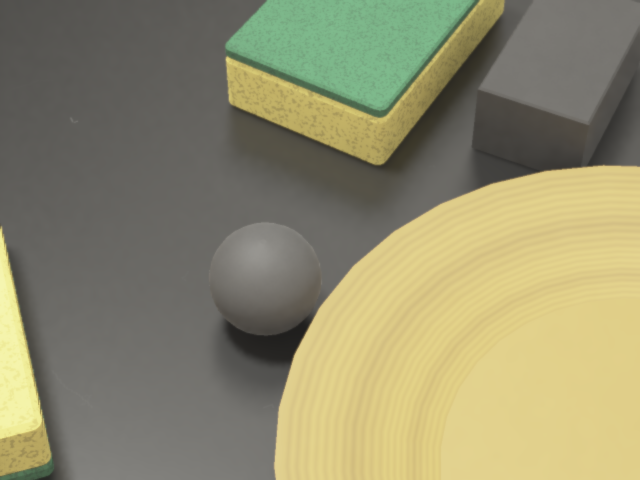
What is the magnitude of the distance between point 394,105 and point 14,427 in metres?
0.194

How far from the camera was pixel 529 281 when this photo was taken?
0.507 m

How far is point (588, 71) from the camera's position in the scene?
543 millimetres

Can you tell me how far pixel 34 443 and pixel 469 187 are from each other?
0.660 ft

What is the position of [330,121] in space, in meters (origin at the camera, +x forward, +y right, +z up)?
(0.551, 0.004, 0.047)

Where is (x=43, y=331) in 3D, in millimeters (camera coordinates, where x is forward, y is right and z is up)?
(503, -100, -33)

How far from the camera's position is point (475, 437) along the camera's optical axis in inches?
18.42

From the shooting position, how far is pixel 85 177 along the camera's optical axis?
0.553 metres

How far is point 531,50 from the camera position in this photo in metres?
0.552

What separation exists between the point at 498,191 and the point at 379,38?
0.273ft

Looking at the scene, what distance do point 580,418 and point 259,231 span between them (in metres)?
0.127

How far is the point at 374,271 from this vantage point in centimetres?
50.0

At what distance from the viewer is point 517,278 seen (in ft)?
1.663

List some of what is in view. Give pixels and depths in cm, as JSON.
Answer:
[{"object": "block", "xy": [558, 82], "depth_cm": 53.9}]

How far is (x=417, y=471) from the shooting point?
1.497 feet

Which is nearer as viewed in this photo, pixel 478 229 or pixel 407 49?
pixel 478 229

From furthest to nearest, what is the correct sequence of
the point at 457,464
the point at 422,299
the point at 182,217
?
1. the point at 182,217
2. the point at 422,299
3. the point at 457,464

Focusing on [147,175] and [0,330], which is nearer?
[0,330]
